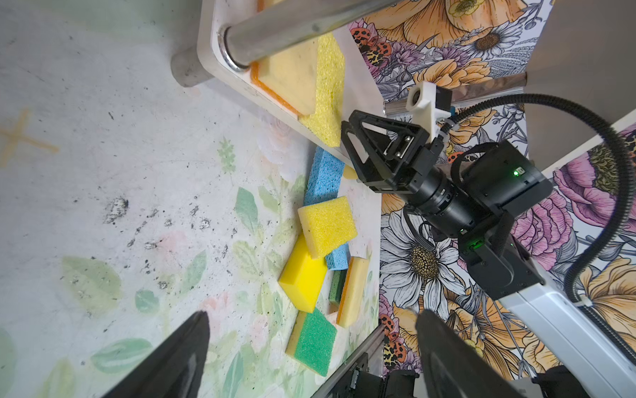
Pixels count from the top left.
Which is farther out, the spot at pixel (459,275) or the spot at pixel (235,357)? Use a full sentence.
Of the spot at pixel (459,275) and the spot at pixel (235,357), the more distant from the viewpoint is the spot at pixel (459,275).
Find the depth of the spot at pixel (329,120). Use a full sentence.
By my estimate, the spot at pixel (329,120) is 10.9 inches from the camera.
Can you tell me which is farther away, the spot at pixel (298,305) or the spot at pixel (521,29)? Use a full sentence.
Between the spot at pixel (298,305) and the spot at pixel (521,29), the more distant from the lens is the spot at pixel (521,29).
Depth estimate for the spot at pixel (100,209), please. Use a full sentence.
From where the picture was taken, the spot at pixel (100,209) is about 6.1 inches away.
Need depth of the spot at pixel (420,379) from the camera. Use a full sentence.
Relative to the camera, the spot at pixel (420,379) sits at a depth of 18.3 inches.
